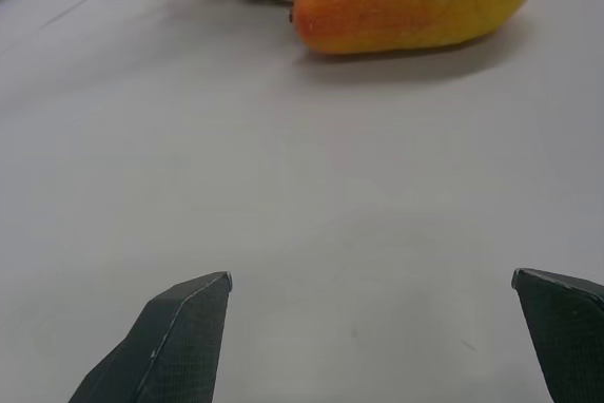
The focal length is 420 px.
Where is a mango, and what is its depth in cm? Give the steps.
Pixel: (405, 24)
Opposite edges: (295, 28), (499, 28)
Size in pixels = 499 - 295 = 204 px
True size: about 9.8 cm
Depth = focal length * true size / size in pixels = 420 * 9.8 / 204 = 20.2 cm
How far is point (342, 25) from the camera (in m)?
0.198
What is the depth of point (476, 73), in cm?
20.3
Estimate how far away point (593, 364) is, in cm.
7.1
